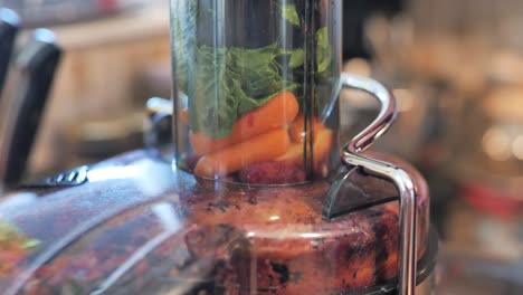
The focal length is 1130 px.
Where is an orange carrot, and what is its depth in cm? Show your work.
Position in the image: (252, 124)
Endpoints: (195, 150), (297, 103)
Span in the image = sqrt((297 - 195)^2 + (150 - 103)^2) = 112 px
True span ≈ 5.2 cm
Depth = focal length * true span / span in the image = 1130 * 5.2 / 112 = 52.5 cm
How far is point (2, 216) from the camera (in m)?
0.518
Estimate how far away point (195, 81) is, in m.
0.534
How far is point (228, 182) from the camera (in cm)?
53.3
